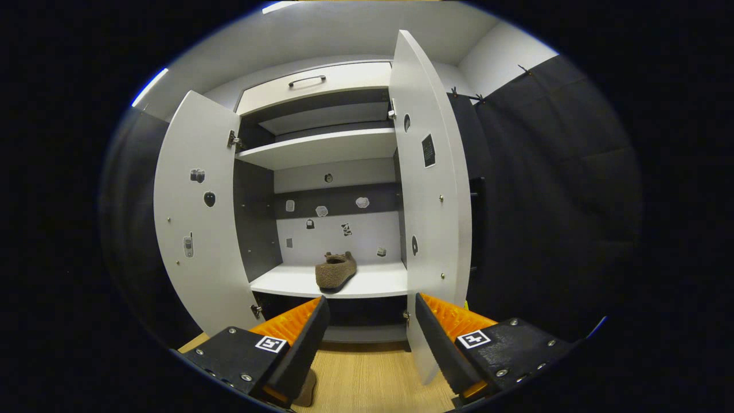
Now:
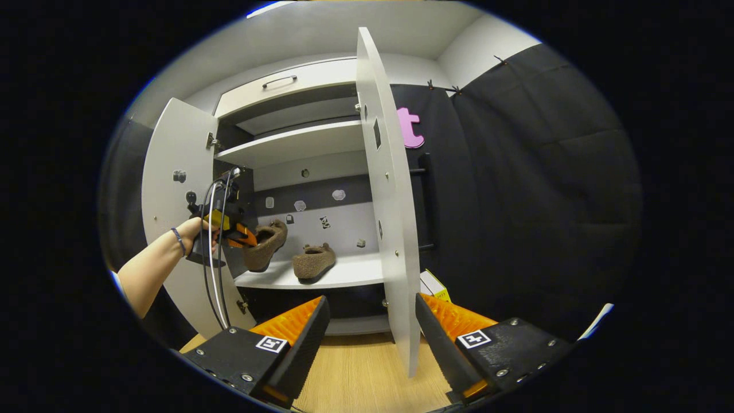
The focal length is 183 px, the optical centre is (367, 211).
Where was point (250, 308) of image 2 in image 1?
[264, 313]
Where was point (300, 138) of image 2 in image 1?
[329, 142]
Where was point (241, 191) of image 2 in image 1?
[260, 193]
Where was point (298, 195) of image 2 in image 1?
[320, 200]
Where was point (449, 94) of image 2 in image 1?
[473, 102]
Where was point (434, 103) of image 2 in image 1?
[459, 111]
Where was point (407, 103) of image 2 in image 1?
hidden
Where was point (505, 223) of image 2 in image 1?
[522, 236]
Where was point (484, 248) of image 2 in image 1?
[500, 260]
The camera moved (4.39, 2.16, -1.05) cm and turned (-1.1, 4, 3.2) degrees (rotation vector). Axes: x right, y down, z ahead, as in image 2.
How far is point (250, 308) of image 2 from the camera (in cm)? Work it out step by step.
Same point in image 1: (264, 313)
Lens distortion: too large to triangulate
Depth by eye ≈ 47.8 cm
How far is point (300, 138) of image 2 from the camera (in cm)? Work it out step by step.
Same point in image 1: (329, 142)
Lens distortion: too large to triangulate
Depth by eye ≈ 47.9 cm
